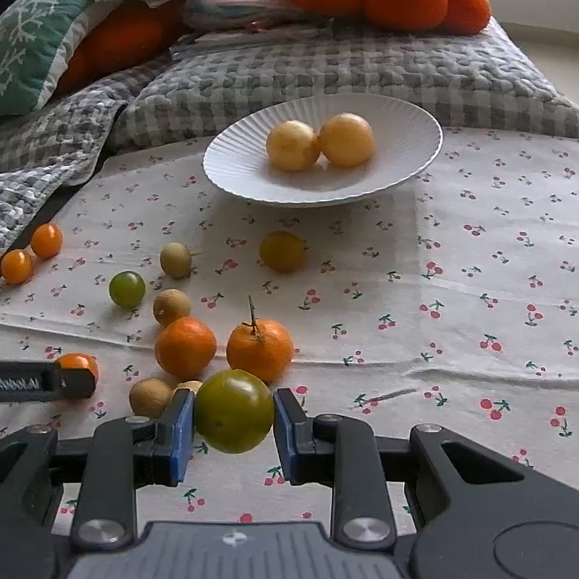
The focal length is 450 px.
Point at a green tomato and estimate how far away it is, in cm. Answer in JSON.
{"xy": [127, 289], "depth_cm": 32.7}
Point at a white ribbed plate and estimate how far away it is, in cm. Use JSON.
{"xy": [405, 131], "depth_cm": 36.9}
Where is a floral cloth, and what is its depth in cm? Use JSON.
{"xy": [530, 297], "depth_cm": 25.0}
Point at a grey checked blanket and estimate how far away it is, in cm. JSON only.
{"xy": [472, 82], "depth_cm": 39.0}
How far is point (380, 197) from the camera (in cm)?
35.7
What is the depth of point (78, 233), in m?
0.443
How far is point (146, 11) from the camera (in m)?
0.640
